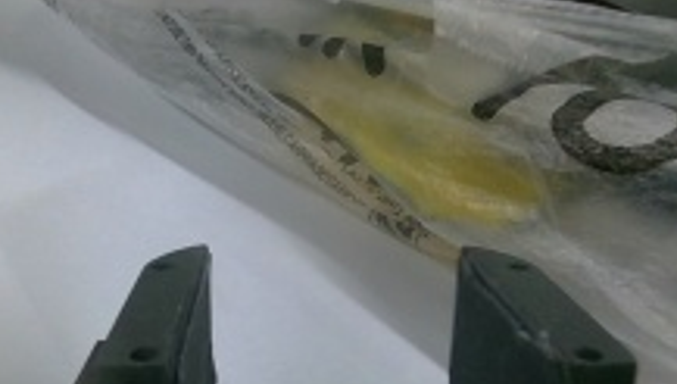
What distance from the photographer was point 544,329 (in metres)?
0.079

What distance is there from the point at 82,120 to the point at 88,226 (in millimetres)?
50

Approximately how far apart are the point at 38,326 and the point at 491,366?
12.7cm

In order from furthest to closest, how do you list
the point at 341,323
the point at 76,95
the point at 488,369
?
the point at 76,95
the point at 341,323
the point at 488,369

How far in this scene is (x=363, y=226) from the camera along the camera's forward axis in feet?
0.635

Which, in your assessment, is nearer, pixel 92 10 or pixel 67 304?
pixel 67 304

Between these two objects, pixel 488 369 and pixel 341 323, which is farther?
pixel 341 323

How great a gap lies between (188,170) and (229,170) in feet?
0.042

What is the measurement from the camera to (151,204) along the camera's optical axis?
0.651ft

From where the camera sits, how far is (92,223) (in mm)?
193

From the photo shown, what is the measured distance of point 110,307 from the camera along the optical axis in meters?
0.172

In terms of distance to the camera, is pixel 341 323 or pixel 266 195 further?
pixel 266 195

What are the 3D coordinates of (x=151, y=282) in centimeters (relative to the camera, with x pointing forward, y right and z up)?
(8.8, -2.5, -1.2)

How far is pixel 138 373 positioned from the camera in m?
0.069

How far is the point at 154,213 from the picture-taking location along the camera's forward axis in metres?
0.196

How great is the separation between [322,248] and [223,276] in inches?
1.13

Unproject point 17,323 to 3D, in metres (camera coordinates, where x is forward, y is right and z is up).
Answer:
(0.168, -0.084, -0.034)

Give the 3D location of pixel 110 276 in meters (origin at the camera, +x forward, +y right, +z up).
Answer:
(0.180, -0.062, -0.023)

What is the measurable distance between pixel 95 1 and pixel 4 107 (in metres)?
0.054

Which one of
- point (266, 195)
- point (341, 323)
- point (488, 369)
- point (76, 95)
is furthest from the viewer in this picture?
point (76, 95)

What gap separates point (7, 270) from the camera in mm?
181

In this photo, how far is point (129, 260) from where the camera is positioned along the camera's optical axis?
0.603ft
